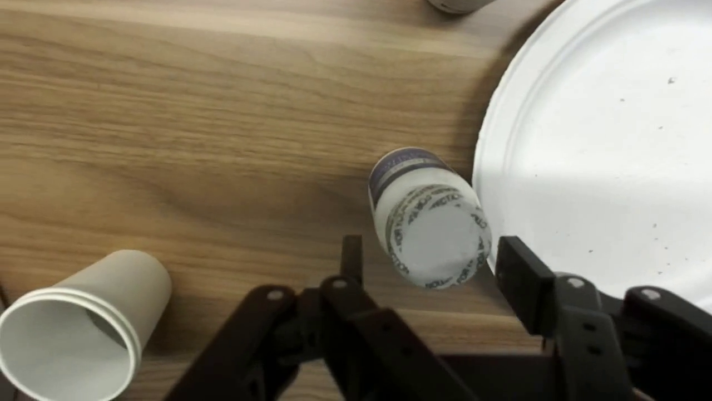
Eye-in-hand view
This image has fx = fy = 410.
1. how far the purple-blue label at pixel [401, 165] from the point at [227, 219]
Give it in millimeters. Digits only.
111
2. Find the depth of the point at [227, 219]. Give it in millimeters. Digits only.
237
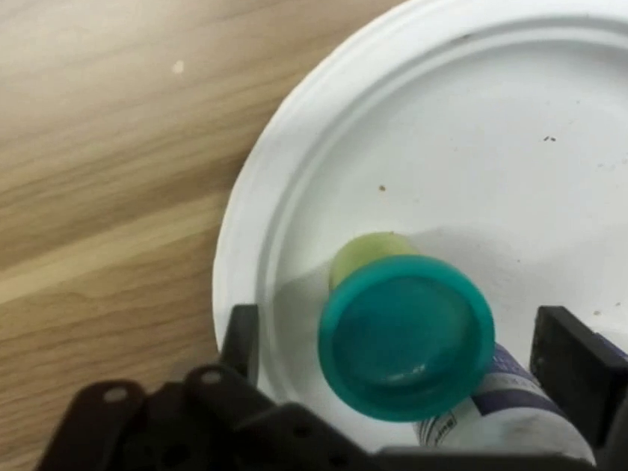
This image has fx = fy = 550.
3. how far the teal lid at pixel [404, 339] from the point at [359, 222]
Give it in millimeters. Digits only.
55
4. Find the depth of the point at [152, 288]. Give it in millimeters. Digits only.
204
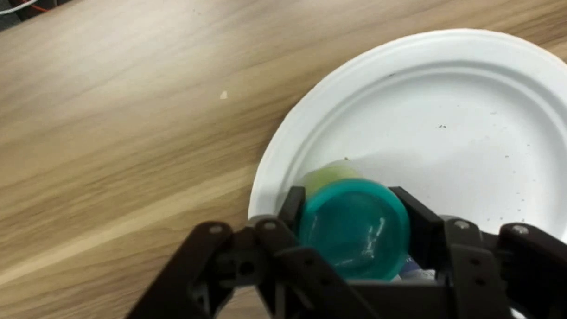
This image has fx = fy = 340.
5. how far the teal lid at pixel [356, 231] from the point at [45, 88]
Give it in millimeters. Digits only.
184
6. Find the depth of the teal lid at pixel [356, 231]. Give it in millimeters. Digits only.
161
